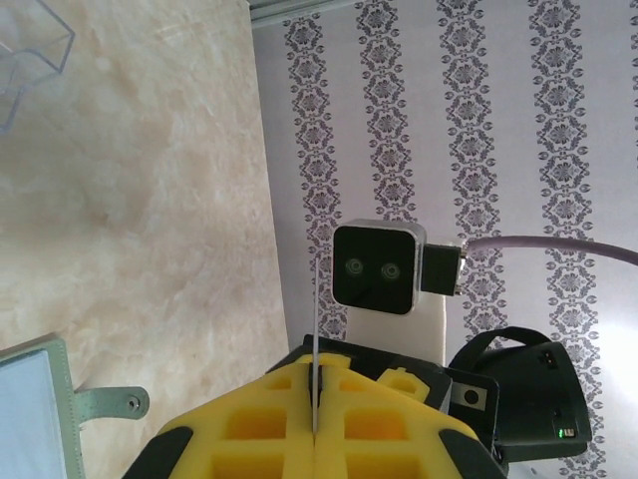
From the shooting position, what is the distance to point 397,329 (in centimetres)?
19.2

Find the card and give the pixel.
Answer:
(316, 344)

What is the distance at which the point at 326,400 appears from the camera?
72 millimetres

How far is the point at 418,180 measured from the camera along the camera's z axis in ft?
2.209

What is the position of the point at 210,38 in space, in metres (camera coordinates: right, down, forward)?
(-0.133, -0.267, 0.509)

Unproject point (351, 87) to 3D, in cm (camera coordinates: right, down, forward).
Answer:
(6.9, -27.4, 69.0)

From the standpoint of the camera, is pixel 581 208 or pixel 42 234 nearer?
pixel 42 234

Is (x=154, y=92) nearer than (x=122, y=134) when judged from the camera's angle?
No

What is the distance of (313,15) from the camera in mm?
697

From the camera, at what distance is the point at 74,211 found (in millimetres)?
283

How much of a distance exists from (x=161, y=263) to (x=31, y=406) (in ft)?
0.538

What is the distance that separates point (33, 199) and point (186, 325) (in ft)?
0.645

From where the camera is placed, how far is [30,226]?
0.818ft

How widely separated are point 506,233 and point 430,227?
0.402 ft

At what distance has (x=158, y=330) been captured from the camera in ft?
1.184

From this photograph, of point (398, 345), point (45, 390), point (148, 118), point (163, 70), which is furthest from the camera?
point (163, 70)

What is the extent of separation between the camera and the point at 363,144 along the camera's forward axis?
2.274 ft

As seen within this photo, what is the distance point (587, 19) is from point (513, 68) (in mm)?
115
